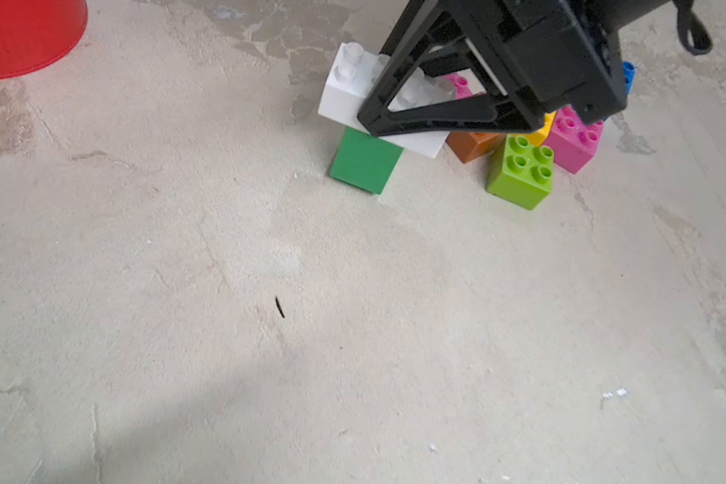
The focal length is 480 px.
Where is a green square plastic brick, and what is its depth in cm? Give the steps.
Pixel: (365, 163)
Edges: (337, 151), (391, 173)
Span in pixels = sqrt((391 - 337)^2 + (173 - 151)^2) = 58 px
Physical span ≈ 3.2 cm
Depth = focal length * physical span / span in pixels = 480 * 3.2 / 58 = 26.5 cm
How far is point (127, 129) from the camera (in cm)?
27.3
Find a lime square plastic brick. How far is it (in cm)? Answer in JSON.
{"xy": [520, 171], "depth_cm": 29.0}
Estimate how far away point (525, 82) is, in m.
0.18
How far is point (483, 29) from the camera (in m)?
0.17
